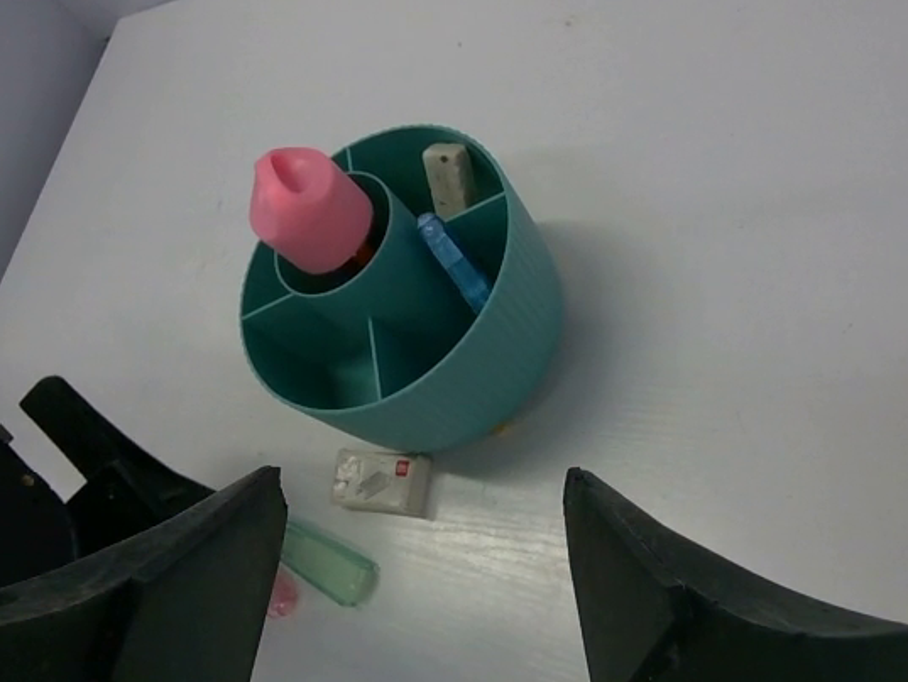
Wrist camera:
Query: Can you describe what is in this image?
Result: A round teal organiser with compartments holds a pink-topped item and a few small objects, with more small items on the white table beside it and dark gripper fingers in the foreground.
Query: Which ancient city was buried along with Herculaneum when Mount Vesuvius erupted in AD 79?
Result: Pompeii
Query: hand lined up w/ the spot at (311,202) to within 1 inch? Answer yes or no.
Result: no
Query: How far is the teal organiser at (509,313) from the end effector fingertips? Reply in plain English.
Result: From the fingertips, the distance to the teal organiser at (509,313) comes to 5.5 inches.
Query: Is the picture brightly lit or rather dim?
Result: It is rather dim, with soft, muted light.
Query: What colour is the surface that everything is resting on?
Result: The surface is white, looking slightly grey in the dim light.
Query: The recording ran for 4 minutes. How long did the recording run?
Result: 4 minutes
